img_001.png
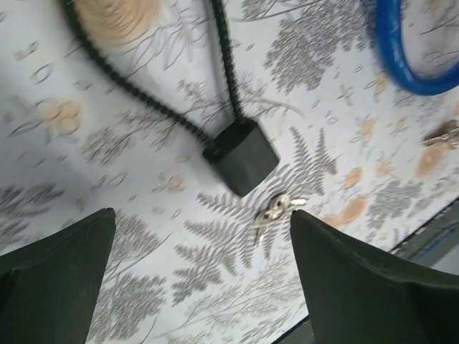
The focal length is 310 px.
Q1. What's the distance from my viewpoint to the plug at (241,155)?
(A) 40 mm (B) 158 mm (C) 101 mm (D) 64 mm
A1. B

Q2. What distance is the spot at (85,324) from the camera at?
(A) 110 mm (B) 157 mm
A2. A

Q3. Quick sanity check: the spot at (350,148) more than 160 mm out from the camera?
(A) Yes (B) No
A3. A

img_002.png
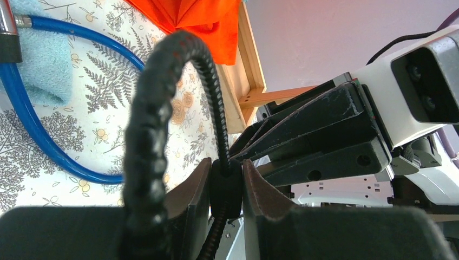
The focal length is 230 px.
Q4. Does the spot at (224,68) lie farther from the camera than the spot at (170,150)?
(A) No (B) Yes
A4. B

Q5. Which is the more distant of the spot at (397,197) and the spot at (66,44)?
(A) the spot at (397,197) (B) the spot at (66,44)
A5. A

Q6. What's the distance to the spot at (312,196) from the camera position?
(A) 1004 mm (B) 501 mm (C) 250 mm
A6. B

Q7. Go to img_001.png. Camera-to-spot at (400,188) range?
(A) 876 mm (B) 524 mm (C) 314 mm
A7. C

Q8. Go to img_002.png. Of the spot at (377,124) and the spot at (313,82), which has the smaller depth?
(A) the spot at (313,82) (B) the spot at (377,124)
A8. B

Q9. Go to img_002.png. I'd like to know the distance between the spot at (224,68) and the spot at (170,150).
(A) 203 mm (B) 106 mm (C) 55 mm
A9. A

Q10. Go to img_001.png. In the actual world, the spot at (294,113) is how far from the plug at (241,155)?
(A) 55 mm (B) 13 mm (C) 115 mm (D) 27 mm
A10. A

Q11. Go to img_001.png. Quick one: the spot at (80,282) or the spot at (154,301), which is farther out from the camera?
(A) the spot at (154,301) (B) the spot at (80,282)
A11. A

